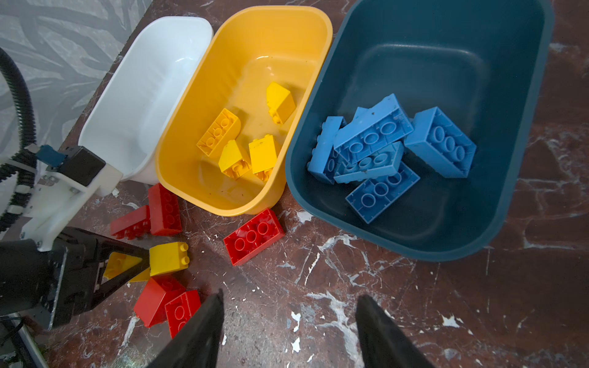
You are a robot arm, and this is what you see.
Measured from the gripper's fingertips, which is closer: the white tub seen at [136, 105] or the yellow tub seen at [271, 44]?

yellow tub

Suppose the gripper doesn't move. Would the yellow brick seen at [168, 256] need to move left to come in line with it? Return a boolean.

False

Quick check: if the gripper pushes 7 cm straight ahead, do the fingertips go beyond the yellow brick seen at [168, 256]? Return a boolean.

False

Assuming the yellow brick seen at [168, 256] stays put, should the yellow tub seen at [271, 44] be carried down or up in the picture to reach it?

down

